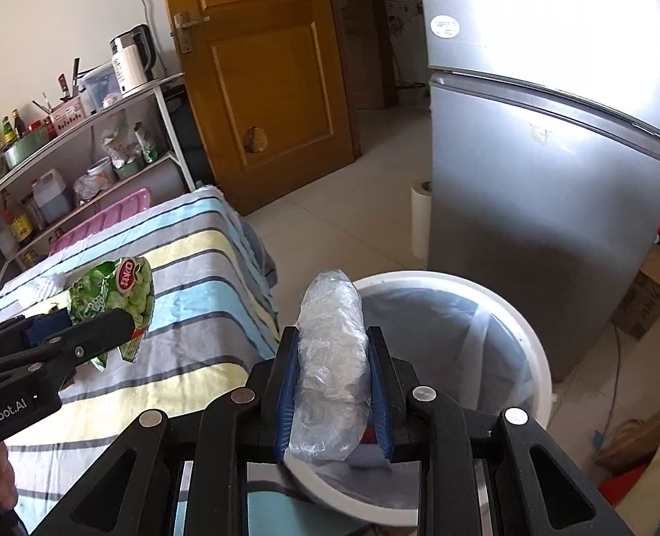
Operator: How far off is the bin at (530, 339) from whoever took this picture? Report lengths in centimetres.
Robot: approximately 22.5 cm
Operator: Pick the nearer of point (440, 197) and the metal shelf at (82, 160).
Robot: point (440, 197)
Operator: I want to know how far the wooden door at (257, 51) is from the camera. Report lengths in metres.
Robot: approximately 1.029 m
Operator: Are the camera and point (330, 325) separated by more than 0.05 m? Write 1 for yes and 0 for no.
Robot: 1
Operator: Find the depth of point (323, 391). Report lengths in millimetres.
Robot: approximately 94 mm
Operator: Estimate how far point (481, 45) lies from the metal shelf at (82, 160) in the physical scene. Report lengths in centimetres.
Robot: approximately 156.8 cm
